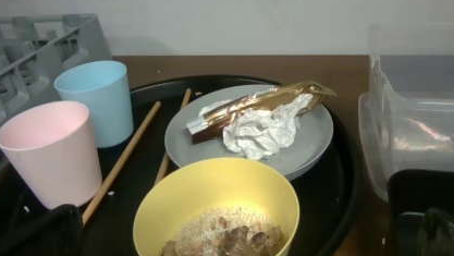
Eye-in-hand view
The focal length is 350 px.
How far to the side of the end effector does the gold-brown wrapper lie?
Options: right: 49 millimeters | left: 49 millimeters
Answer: left: 49 millimeters
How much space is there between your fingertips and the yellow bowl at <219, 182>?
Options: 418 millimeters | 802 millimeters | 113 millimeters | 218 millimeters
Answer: 218 millimeters
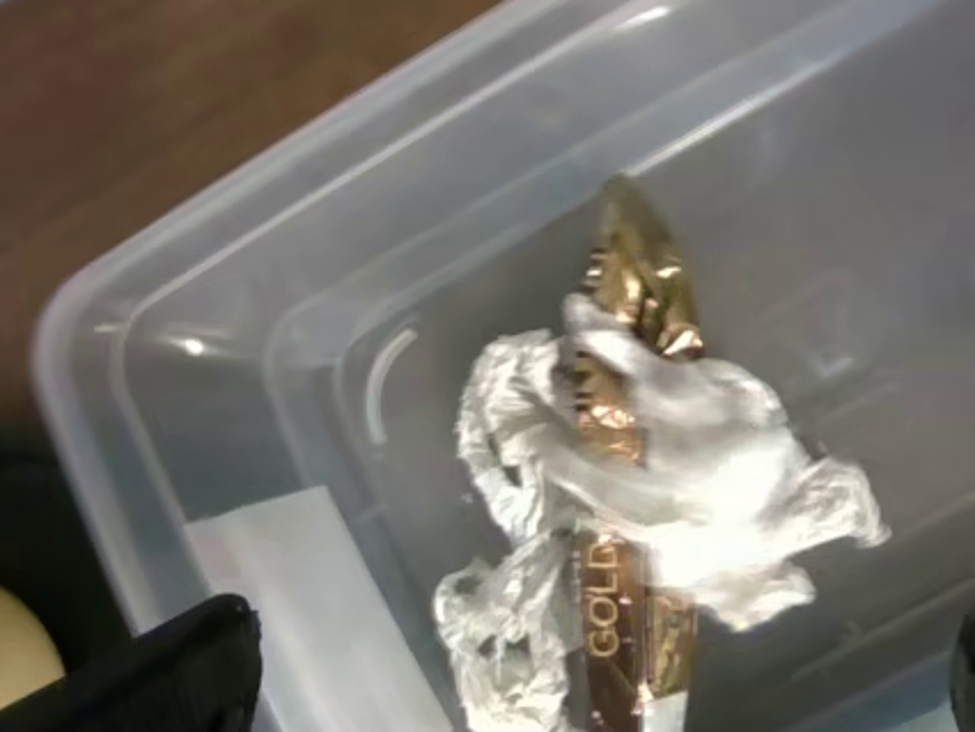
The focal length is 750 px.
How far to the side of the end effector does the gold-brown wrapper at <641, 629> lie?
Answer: Right: 11 millimeters.
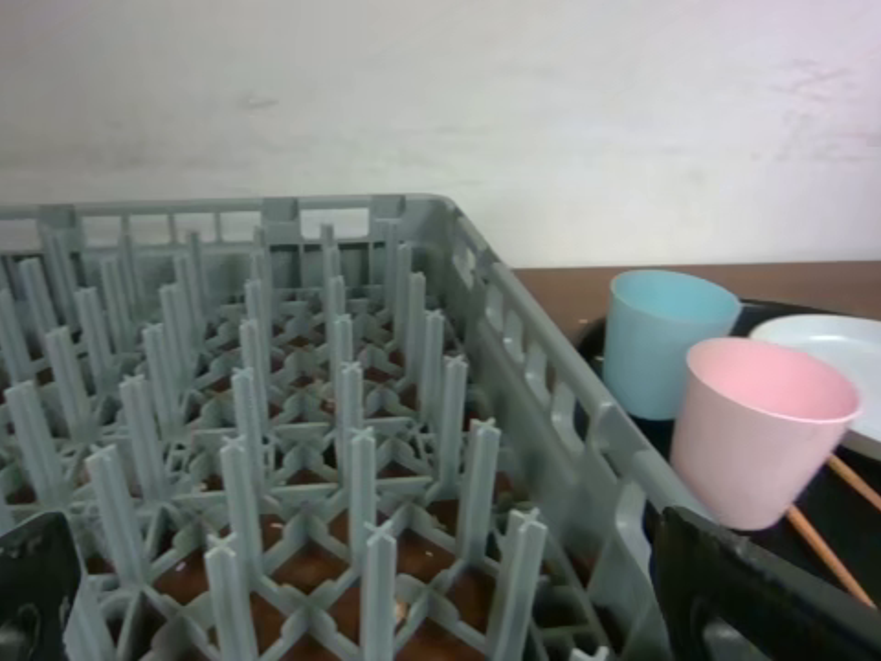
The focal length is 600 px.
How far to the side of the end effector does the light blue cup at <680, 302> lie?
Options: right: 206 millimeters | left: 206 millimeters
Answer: right: 206 millimeters
